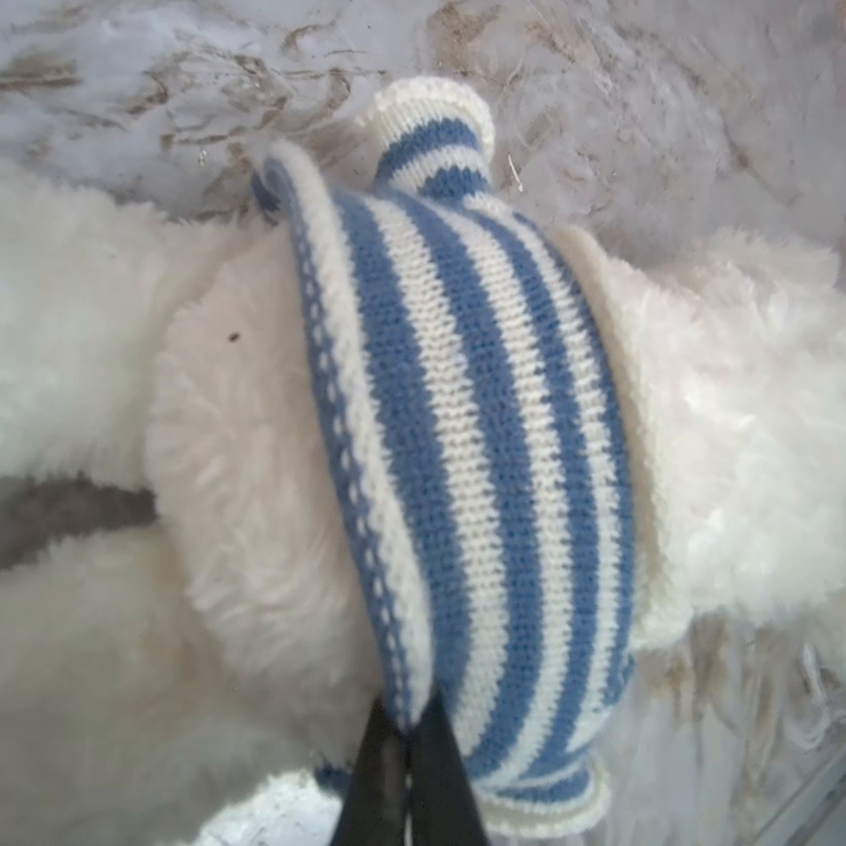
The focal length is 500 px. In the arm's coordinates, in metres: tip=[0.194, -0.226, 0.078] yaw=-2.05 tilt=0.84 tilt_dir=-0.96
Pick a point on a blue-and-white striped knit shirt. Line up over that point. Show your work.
Blue-and-white striped knit shirt: at (461, 373)
Where the gripper would land: (297, 657)
Offset right in the picture ≈ -0.002 m
Offset up in the picture ≈ 0.055 m
Picture right, in the arm's axes = (cos(yaw), sin(yaw)) = (cos(-2.05), sin(-2.05)) = (-0.461, -0.887)
Picture up, in the arm's axes = (-sin(yaw), cos(yaw)) = (0.887, -0.461)
Move = offset right × picture right + offset up × picture up = -0.002 × (-0.461, -0.887) + 0.055 × (0.887, -0.461) = (0.050, -0.024) m
Goal = tip + move = (0.194, -0.226) + (0.050, -0.024) = (0.244, -0.250) m
Length of the move = √(0.050² + (-0.024)²) = 0.055 m
Lined up before moving (within 0.02 m)? 0.055 ≥ 0.02, so no
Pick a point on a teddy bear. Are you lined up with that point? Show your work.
Teddy bear: at (481, 449)
Where the gripper would land: (297, 657)
Offset right in the picture ≈ 0.002 m
Offset up in the picture ≈ 0.044 m
Picture right, in the arm's axes = (cos(yaw), sin(yaw)) = (cos(-2.05), sin(-2.05)) = (-0.461, -0.887)
Picture up, in the arm's axes = (-sin(yaw), cos(yaw)) = (0.887, -0.461)
Move = offset right × picture right + offset up × picture up = 0.002 × (-0.461, -0.887) + 0.044 × (0.887, -0.461) = (0.038, -0.022) m
Goal = tip + move = (0.194, -0.226) + (0.038, -0.022) = (0.232, -0.248) m
Length of the move = √(0.038² + (-0.022)²) = 0.044 m
Lined up (within 0.02 m)? 0.044 ≥ 0.02, so no
